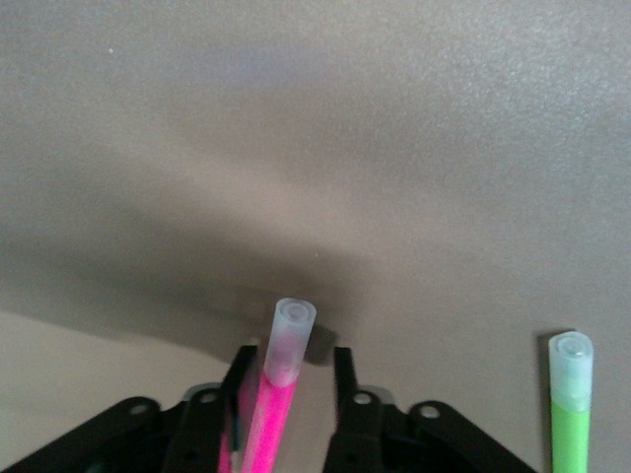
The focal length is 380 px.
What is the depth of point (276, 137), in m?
0.118
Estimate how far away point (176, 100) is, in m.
0.113
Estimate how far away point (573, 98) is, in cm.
11.2
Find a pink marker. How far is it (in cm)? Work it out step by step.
Pixel: (294, 315)
Edge pixels: (260, 384), (293, 391)
Apparent span = sqrt((293 - 260)^2 + (391 - 384)^2) = 34 px
Actual span ≈ 1.4 cm
Distance = focal length * actual span / apparent span = 380 * 1.4 / 34 = 15.6 cm
